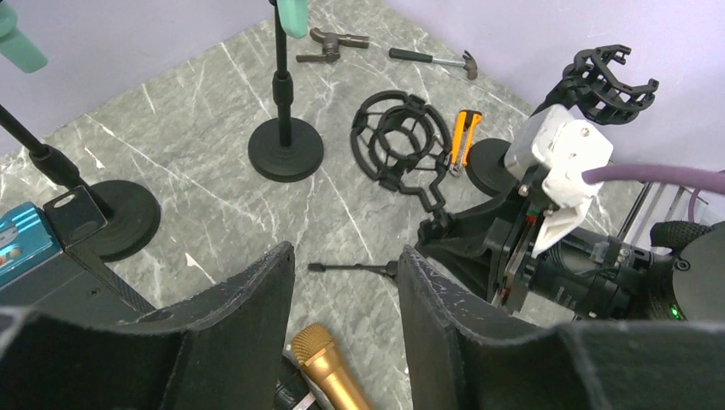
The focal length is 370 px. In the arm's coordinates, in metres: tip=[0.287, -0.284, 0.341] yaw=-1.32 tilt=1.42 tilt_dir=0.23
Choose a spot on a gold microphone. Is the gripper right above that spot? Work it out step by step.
Gold microphone: at (315, 350)
Spot straight below the gripper: (315, 356)
Offset right in the picture: about 0.000 m
Offset up in the picture: about 0.006 m
Picture right, in the arm's axes = (cos(yaw), sin(yaw)) = (cos(-1.32), sin(-1.32)) = (0.248, -0.969)
Picture up, in the arm's axes = (-sin(yaw), cos(yaw)) = (0.969, 0.248)
Move = offset right * picture right + offset up * picture up = 0.000 * (0.248, -0.969) + 0.006 * (0.969, 0.248) = (0.006, 0.001) m
New position = tip + move = (0.287, -0.284) + (0.006, 0.001) = (0.293, -0.283) m
Length of the move = sqrt(0.006^2 + 0.001^2) = 0.006 m
Lined up (within 0.02 m)? 0.006 < 0.02, so yes
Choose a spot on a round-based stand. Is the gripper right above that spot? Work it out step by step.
Round-based stand: at (285, 164)
Spot straight below the gripper: (315, 356)
Offset right in the picture: about -0.059 m
Offset up in the picture: about 0.257 m
Picture right, in the arm's axes = (cos(yaw), sin(yaw)) = (cos(-1.32), sin(-1.32)) = (0.248, -0.969)
Picture up, in the arm's axes = (-sin(yaw), cos(yaw)) = (0.969, 0.248)
Move = offset right * picture right + offset up * picture up = -0.059 * (0.248, -0.969) + 0.257 * (0.969, 0.248) = (0.234, 0.121) m
New position = tip + move = (0.287, -0.284) + (0.234, 0.121) = (0.521, -0.163) m
Length of the move = sqrt(0.234^2 + 0.121^2) = 0.263 m
Lined up (within 0.02 m)? 0.263 >= 0.02, so no
